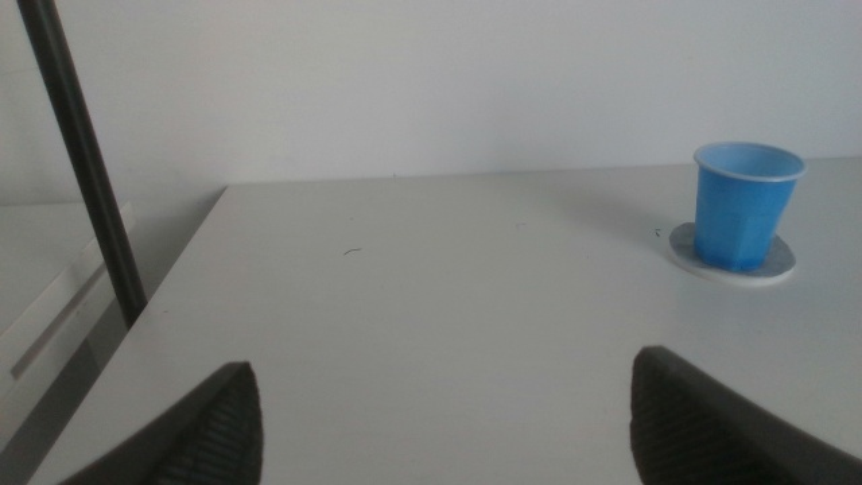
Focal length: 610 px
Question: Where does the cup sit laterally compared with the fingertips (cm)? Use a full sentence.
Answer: Lining my fingers up with the cup takes a sideways move of 23.0 cm to the right.

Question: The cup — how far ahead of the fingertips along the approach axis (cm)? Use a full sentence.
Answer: In the pointing direction, the distance still to close between the jaws and the cup is 33.8 cm.

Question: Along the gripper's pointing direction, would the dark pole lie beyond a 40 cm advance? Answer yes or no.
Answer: No.

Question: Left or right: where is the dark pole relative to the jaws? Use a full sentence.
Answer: The lateral correction needed for the dark pole is to the left.

